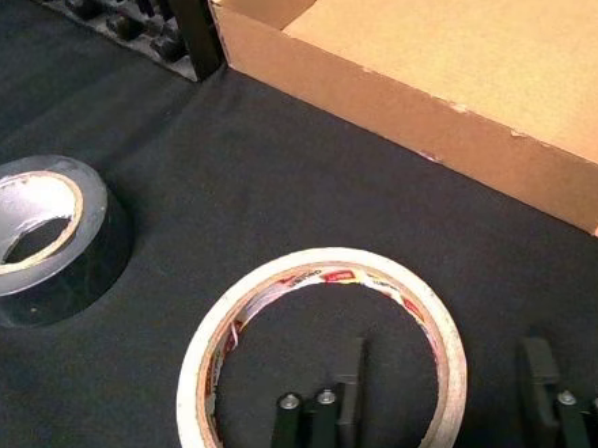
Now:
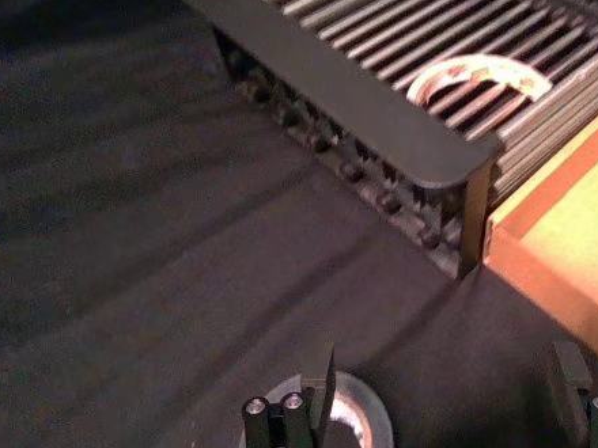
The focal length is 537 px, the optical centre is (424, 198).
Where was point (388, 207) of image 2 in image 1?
[122, 30]
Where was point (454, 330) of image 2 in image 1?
[197, 125]
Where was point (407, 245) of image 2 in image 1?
[146, 63]
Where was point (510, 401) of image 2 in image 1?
[255, 170]
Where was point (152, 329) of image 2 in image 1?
out of view
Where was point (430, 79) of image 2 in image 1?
out of view
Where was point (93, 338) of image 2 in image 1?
out of view
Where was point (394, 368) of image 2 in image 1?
[131, 166]
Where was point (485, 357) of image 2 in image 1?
[230, 141]
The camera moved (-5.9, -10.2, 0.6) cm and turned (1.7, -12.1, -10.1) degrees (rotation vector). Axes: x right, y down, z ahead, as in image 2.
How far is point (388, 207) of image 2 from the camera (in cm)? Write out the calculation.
In image 1: (122, 30)
Lens distortion: small
Corrected for the turn = (122, 30) rotated by (-1.7, 12.1, 10.1) degrees = (287, 24)
Parallax in y = 24 − 207 = -183 px
Pixels from centre = 24 − 198 = -174 px
Depth = (focal length × move down − pixels from centre × move ahead) / parallax = (537 × (-10.2) − (-174) × 0.6) / (-183) = (-5477.4 − (-104.4)) / (-183) = -5373 / (-183) = 29.4 cm
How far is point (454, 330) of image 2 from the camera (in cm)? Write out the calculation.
In image 1: (197, 125)
Lens distortion: small
Corrected for the turn = (197, 125) rotated by (-1.7, 12.1, 10.1) degrees = (335, 118)
Parallax in y = 118 − 330 = -212 px
Pixels from centre = 118 − 198 = -80 px
Depth = (focal length × move down − pixels from centre × move ahead) / parallax = (537 × (-10.2) − (-80) × 0.6) / (-212) = (-5477.4 − (-48)) / (-212) = -5429.4 / (-212) = 25.6 cm
